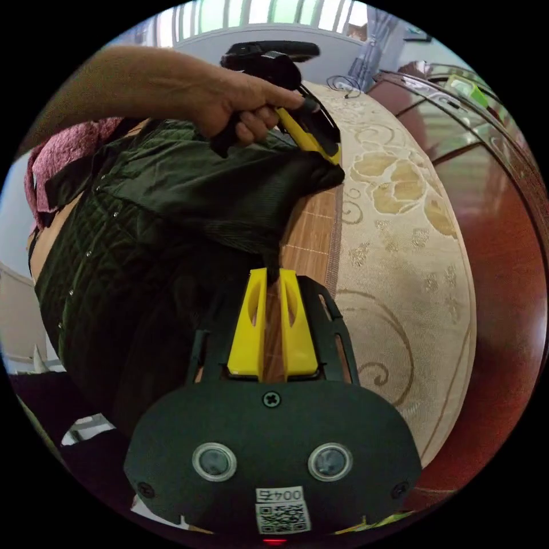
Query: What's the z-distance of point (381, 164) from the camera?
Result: ~0.22 meters
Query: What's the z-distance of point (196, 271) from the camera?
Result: ~0.16 meters
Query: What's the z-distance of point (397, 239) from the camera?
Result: ~0.17 meters
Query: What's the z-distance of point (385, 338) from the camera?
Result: ~0.14 meters
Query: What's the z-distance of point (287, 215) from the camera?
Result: ~0.20 meters
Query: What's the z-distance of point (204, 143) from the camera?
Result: ~0.23 meters
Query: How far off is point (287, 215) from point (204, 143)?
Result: ~0.24 meters
